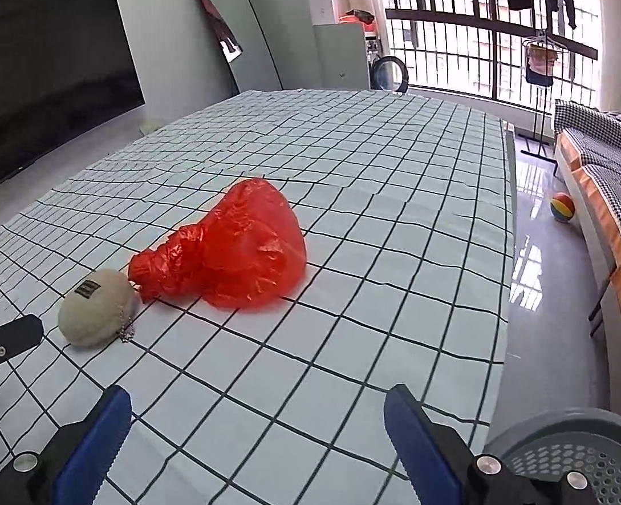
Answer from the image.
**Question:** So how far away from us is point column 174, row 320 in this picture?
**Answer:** roughly 266mm

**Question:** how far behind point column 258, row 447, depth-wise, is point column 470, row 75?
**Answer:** roughly 2949mm

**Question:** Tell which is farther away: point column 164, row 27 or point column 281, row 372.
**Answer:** point column 164, row 27

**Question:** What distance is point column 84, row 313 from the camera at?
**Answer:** roughly 226mm

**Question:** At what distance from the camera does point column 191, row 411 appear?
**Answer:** roughly 198mm

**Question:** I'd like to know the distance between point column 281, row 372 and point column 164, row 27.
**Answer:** roughly 2051mm

